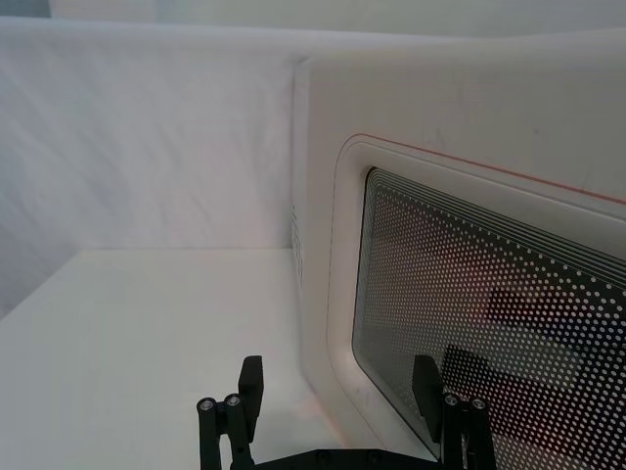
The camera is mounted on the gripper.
depth from camera for the surface at [105, 195]
As far as I can tell, the surface at [105, 195] is 51.8 cm from the camera.
depth from camera for the surface at [189, 202]
As far as I can tell, the surface at [189, 202] is 53.5 cm from the camera.
depth from camera for the surface at [151, 382]
As far as I can tell, the surface at [151, 382] is 30.8 cm from the camera.
depth from camera for the surface at [19, 241]
As far as I can tell, the surface at [19, 241] is 52.9 cm from the camera.
depth from camera for the surface at [221, 231]
As far as I can tell, the surface at [221, 231] is 55.7 cm from the camera.
depth from camera for the surface at [110, 57]
As far as I can tell, the surface at [110, 57] is 45.4 cm from the camera.
Give an estimate of the distance between the surface at [105, 195] and the surface at [189, 202].
Measured point to point, the surface at [105, 195] and the surface at [189, 202] are 11.0 cm apart.
